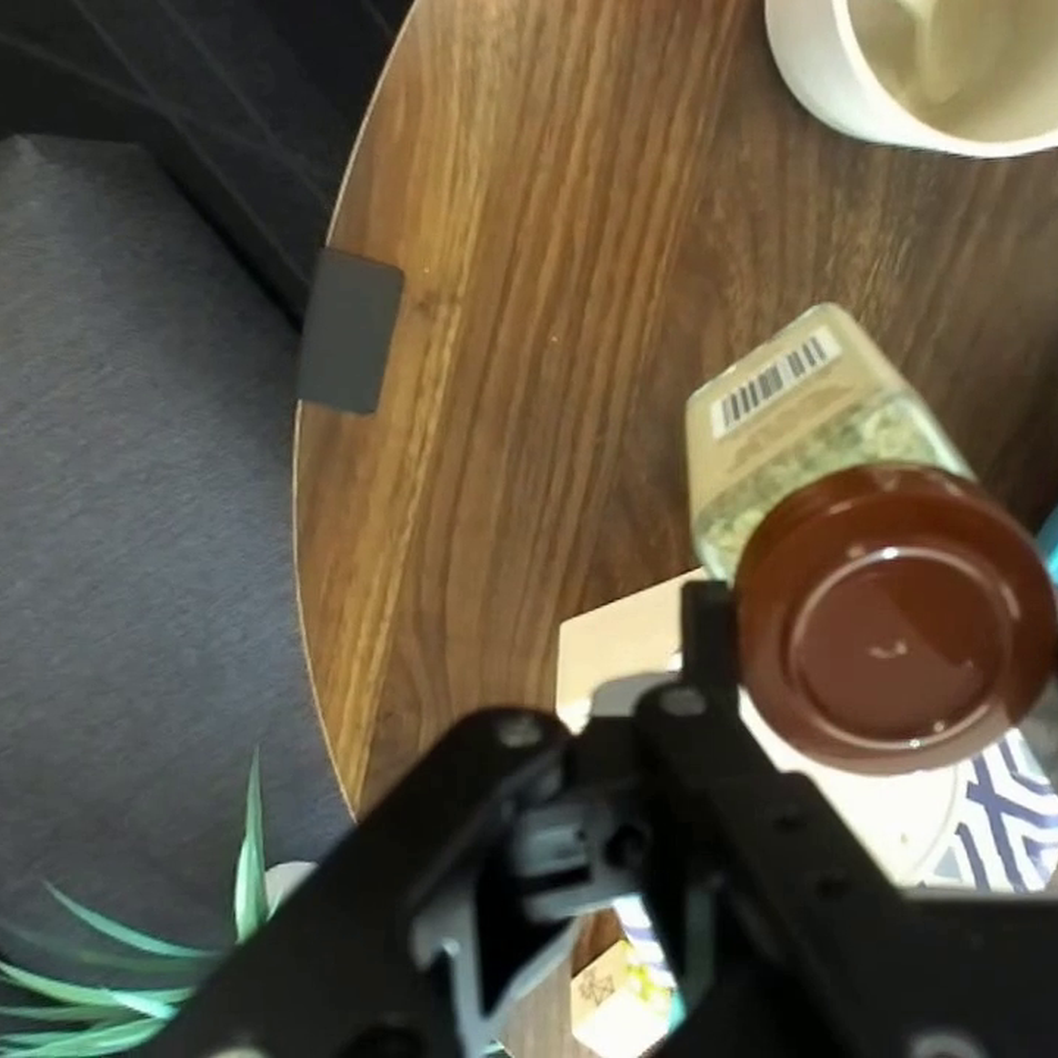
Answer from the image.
will need to grip the brown lid, how wide is it
In inches, please.

About 1.7 inches, judging by the image.

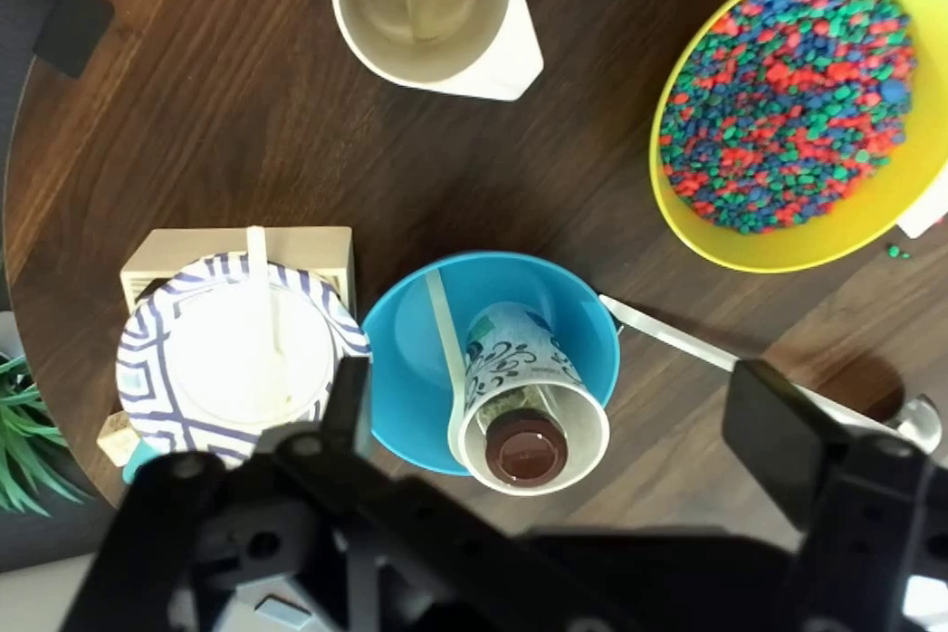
will need to grip the paper cup seen at [515, 357], how wide is it
In inches, please.

About 3.3 inches, judging by the image.

